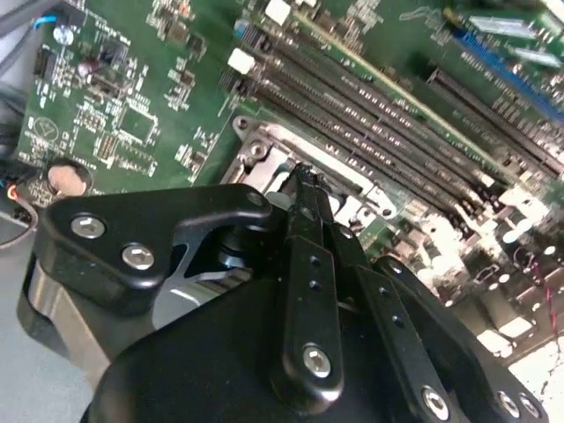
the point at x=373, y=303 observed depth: 8.6 centimeters
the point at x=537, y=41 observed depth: 9.9 centimeters
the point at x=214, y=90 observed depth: 16.6 centimeters
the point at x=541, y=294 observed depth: 20.9 centimeters
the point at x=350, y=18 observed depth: 14.8 centimeters
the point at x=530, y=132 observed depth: 17.1 centimeters
